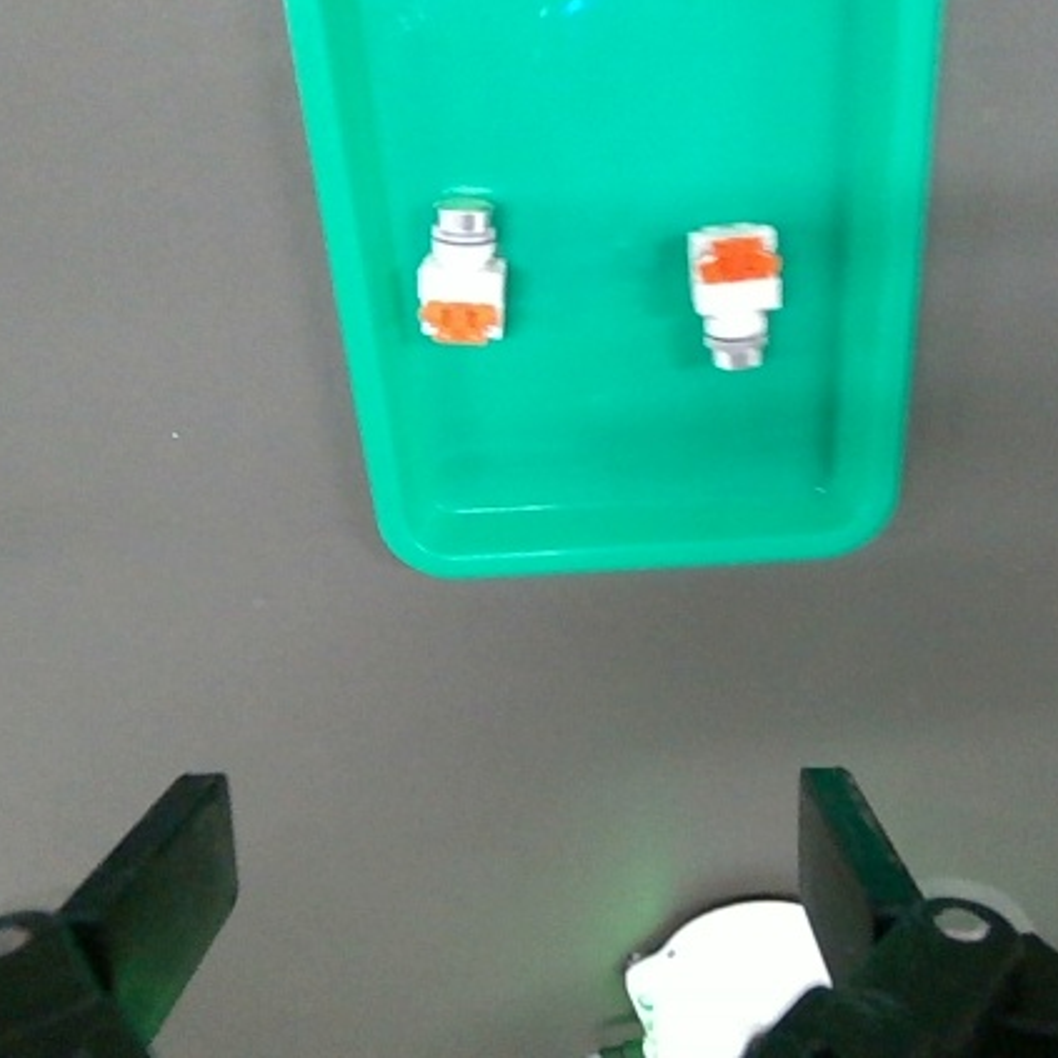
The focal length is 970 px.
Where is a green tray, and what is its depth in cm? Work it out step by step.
Position in the image: (636, 51)
Edges: (323, 216), (924, 216)
Span in pixels = 924 - 323 = 601 px
Actual span ≈ 26.4 cm
Depth = focal length × actual span / span in pixels = 970 × 26.4 / 601 = 42.6 cm
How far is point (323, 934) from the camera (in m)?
0.68
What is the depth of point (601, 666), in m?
0.57
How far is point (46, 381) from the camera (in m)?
0.49
